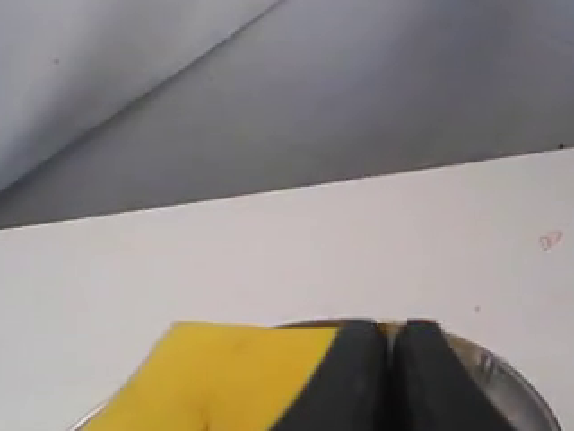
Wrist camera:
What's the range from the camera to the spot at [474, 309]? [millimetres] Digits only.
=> 506
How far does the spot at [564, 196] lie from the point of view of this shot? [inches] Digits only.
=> 23.6
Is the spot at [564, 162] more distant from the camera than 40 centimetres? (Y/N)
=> Y
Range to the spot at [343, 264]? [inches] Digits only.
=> 22.9
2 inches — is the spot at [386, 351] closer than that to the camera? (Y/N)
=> N
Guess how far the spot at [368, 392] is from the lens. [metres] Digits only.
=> 0.096
